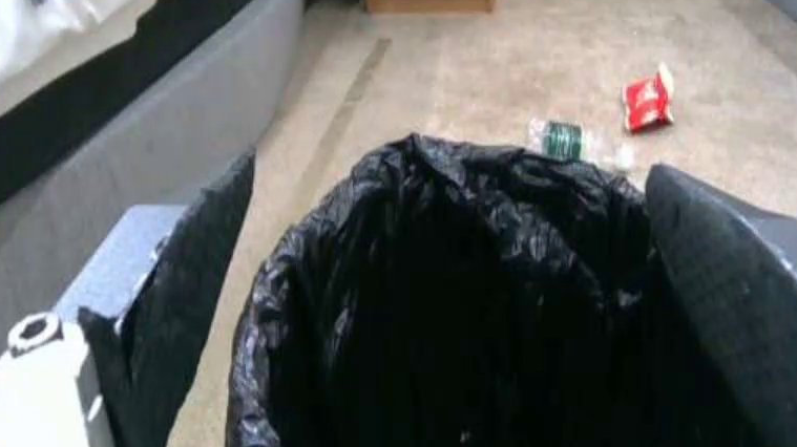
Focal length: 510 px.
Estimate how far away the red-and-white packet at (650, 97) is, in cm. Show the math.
Real size ≈ 10.1 cm
Edges: (623, 100), (673, 95)
Size in the image = √((673 - 623)² + (100 - 95)²) = 50 px
Depth = focal length · real size / size in the image = 510 · 10.1 / 50 = 103.0 cm
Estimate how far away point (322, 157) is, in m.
0.957
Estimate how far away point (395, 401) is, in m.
0.370
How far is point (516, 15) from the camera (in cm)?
151.6
